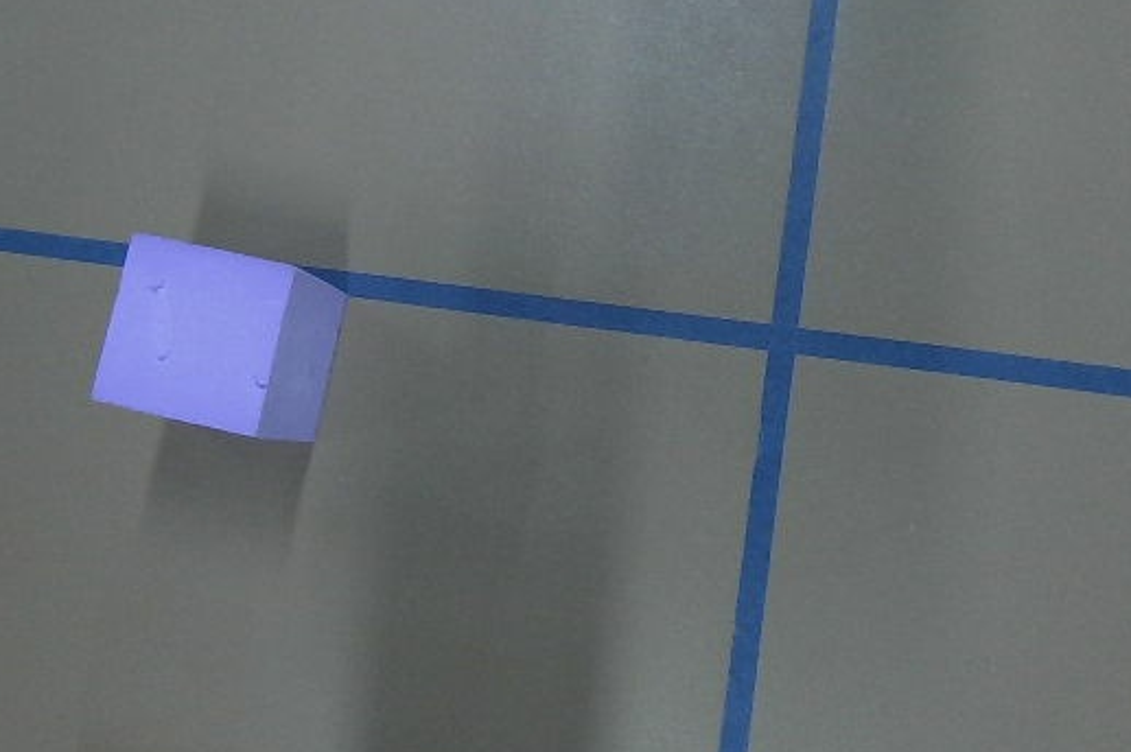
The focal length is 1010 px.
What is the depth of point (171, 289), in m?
0.348
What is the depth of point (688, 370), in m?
0.384
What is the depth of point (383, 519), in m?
0.390
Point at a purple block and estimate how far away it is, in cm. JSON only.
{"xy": [222, 337], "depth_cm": 34.3}
